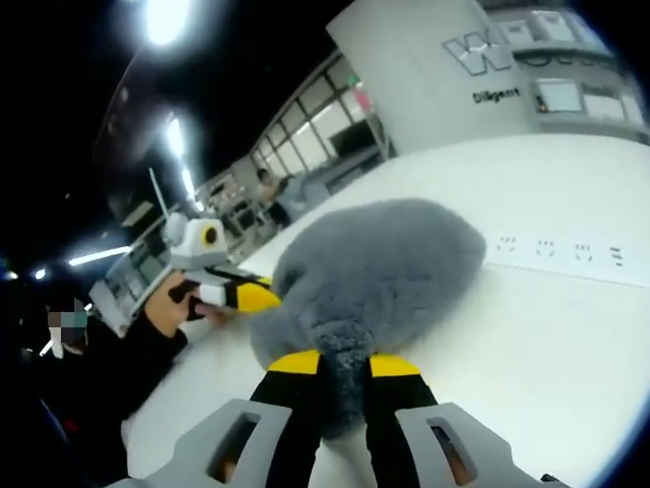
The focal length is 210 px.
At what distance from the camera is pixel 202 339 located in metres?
0.298

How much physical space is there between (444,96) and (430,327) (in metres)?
2.494

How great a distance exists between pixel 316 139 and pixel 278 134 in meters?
1.308

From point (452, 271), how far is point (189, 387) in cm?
33.6

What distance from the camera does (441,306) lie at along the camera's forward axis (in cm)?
13.6

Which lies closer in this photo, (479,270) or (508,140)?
(479,270)

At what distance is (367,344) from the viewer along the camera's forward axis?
0.106 m

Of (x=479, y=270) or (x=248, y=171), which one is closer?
(x=479, y=270)

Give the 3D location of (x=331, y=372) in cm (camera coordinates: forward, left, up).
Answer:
(9.8, 0.4, -6.0)

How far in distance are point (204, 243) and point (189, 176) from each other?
6029 mm

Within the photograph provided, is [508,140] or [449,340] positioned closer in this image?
[449,340]

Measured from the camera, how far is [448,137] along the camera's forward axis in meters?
1.918

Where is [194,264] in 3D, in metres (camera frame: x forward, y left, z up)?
(0.220, 0.176, -0.013)

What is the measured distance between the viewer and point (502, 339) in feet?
0.336

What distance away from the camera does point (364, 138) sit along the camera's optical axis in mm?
3138

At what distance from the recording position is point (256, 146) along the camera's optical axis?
5.452 metres

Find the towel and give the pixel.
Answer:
[391, 259]

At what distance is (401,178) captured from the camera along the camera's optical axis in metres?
0.529
